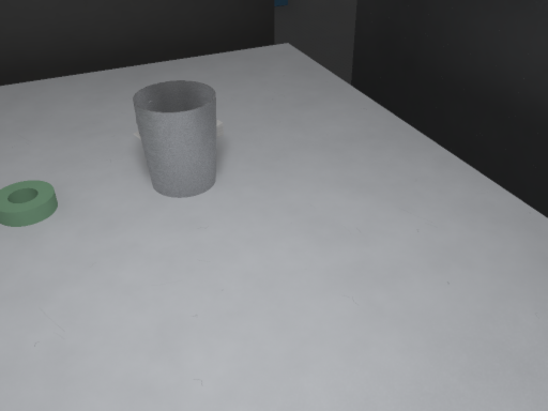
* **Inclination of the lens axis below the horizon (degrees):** 34°
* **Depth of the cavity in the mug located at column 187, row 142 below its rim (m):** 0.104 m
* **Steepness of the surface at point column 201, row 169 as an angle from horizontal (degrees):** 85°
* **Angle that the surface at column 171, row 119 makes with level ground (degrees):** 88°
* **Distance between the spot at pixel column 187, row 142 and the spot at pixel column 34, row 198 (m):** 0.182 m
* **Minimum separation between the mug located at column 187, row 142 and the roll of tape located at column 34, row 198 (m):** 0.107 m
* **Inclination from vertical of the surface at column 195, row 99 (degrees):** 3°
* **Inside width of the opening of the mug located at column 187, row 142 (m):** 0.088 m
